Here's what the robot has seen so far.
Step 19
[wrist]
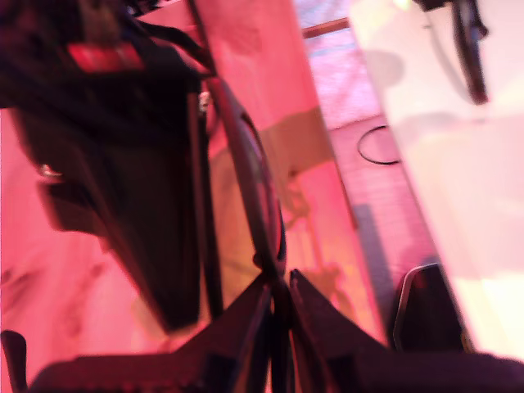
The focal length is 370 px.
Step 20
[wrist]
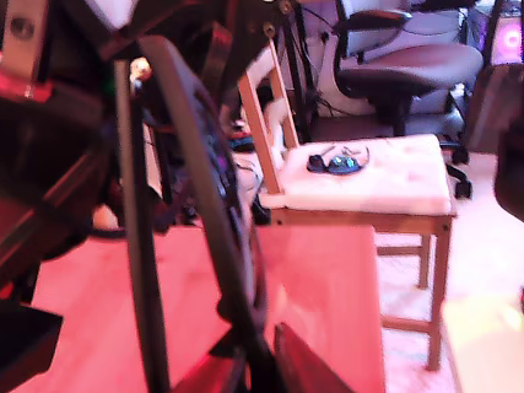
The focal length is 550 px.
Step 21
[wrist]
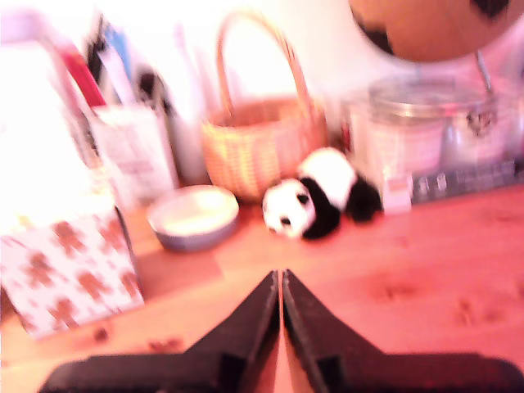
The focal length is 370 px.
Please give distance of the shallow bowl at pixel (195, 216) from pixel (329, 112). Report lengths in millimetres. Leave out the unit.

324

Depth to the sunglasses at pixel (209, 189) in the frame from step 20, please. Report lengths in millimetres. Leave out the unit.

102

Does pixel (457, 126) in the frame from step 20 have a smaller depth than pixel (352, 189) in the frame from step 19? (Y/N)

N.

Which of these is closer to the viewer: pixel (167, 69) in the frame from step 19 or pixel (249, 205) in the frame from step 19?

pixel (249, 205) in the frame from step 19

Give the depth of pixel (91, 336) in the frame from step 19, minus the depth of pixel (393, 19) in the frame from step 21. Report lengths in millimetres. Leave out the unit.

-168

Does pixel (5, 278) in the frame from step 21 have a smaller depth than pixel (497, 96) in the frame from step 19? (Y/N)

N.

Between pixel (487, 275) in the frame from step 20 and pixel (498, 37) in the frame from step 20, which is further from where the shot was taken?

pixel (498, 37) in the frame from step 20

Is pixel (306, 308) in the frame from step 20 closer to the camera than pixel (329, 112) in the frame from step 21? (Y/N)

Y.

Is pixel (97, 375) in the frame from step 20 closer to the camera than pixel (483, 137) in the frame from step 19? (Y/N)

N.

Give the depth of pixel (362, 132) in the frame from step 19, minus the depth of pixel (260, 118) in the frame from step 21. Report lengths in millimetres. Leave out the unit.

423

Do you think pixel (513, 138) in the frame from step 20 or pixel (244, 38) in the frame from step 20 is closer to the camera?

pixel (244, 38) in the frame from step 20

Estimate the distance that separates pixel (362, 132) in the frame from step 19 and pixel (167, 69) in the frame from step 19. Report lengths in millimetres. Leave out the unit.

999

